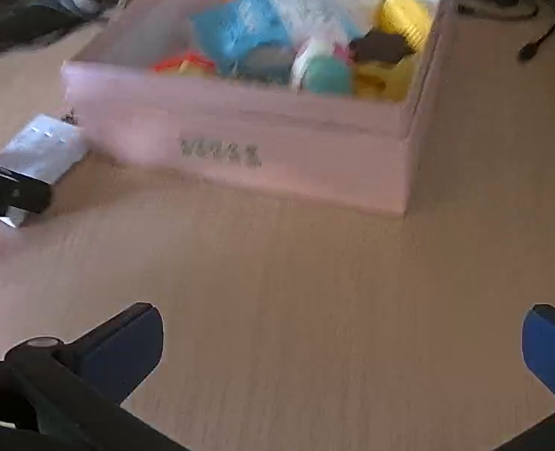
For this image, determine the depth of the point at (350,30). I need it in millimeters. 333
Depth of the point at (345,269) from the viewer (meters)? 0.275
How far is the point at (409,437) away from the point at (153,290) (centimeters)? 14.5
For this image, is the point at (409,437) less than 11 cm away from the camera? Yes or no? No
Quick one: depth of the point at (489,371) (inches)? 9.0
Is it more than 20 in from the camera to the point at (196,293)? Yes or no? No
